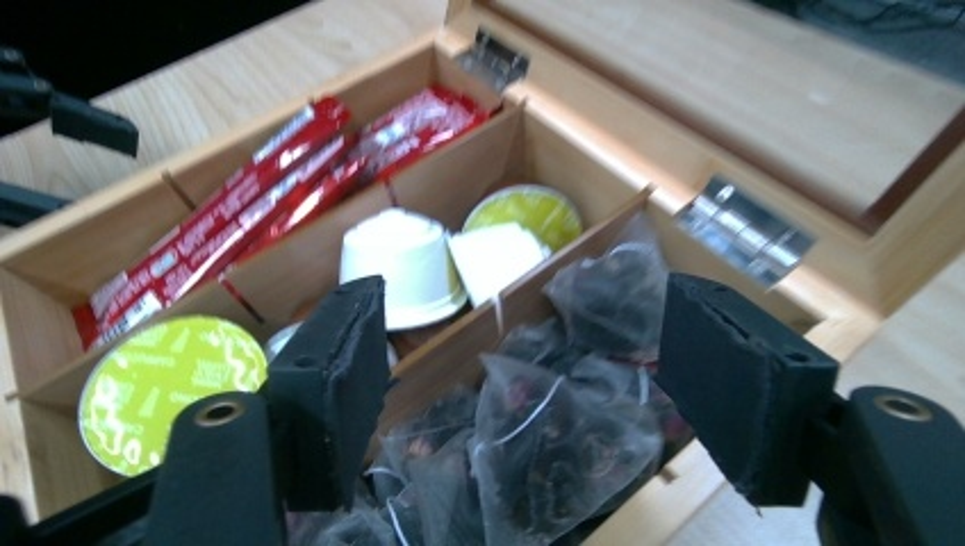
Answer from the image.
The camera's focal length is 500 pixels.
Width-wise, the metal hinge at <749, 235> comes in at 0.020 m.
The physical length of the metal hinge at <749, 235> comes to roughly 0.036 m.
